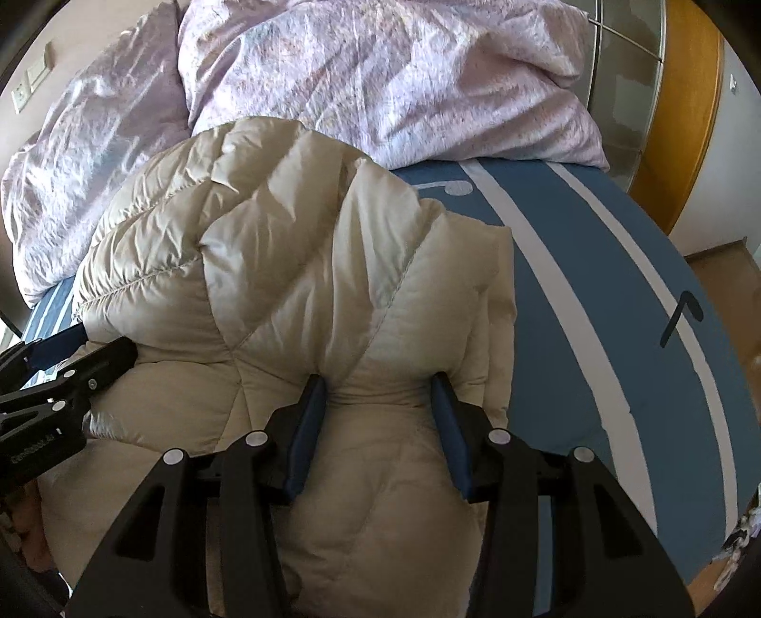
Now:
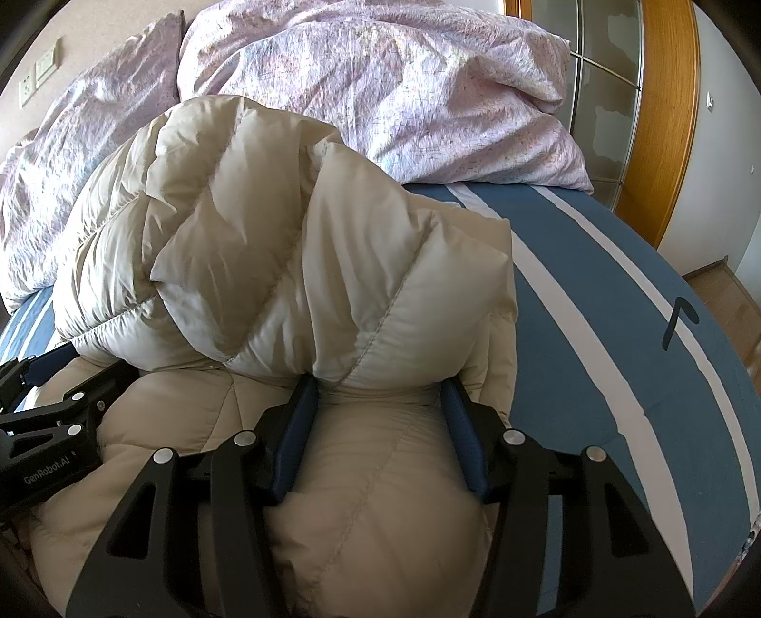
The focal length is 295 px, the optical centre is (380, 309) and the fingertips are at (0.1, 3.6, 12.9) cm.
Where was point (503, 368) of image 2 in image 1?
[502, 368]
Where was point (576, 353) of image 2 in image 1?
[572, 349]
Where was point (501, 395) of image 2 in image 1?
[499, 395]
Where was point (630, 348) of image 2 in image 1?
[626, 344]
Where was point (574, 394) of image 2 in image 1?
[565, 389]
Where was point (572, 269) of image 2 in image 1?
[579, 256]
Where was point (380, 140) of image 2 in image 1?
[390, 119]
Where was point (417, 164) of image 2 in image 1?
[429, 143]
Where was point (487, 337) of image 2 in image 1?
[486, 334]
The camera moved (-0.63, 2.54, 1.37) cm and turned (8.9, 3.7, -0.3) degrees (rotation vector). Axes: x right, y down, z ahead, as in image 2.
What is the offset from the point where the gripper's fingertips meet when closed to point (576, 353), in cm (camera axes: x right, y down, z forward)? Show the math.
In image 1: (572, 349)
Lens distortion: noticeable, but triangulation still works here
With the camera's turn undone = (572, 349) rotated by (-8.9, -3.7, 0.3) degrees = (551, 395)
Shift in y = 395 - 353 = 42 px
Pixels from centre = 395 - 309 = 86 px
Depth = (focal length * move down - pixels from centre * move ahead) / shift = (295 * 2.54 - 86 * 1.37) / 42 = (749.3 - 117.82) / 42 = 631.48 / 42 = 15.0 cm
Right of the camera ~ 12.1 cm
Down from the camera ~ 2.8 cm
Offset = (right, down, depth) - fingertips = (12.1, 2.8, 15.0) - (0.1, 3.6, 12.9) = (12.0, -0.8, 2.1) cm
Would the fingertips close on that exact spot? no
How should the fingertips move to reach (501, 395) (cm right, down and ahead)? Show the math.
In image 1: (499, 395)
Lens distortion: small
With the camera's turn undone = (499, 395) rotated by (-8.9, -3.7, 0.3) degrees = (483, 445)
Shift in y = 445 - 395 = 50 px
Pixels from centre = 445 - 309 = 136 px
Depth = (focal length * move down - pixels from centre * move ahead) / shift = (295 * 2.54 - 136 * 1.37) / 50 = (749.3 - 186.32) / 50 = 562.98 / 50 = 11.3 cm
Right of the camera ~ 5.1 cm
Down from the camera ~ 3.6 cm
Offset = (right, down, depth) - fingertips = (5.1, 3.6, 11.3) - (0.1, 3.6, 12.9) = (5.0, 0.0, -1.6) cm
Would the fingertips close on that exact spot? maybe
